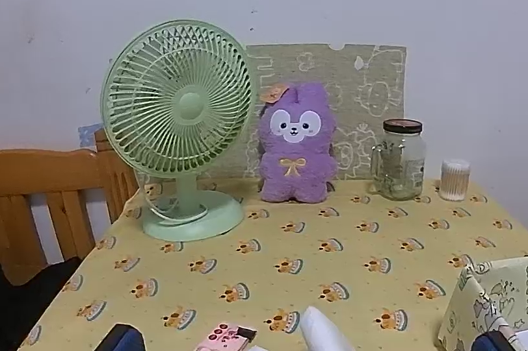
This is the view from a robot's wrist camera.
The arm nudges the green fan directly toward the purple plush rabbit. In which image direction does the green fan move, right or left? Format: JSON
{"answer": "right"}
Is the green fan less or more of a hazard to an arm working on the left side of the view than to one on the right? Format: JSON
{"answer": "more"}
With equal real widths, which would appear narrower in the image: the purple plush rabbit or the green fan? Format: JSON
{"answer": "the purple plush rabbit"}
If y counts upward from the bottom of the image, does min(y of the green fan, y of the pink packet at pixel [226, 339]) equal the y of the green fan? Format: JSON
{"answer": "no"}
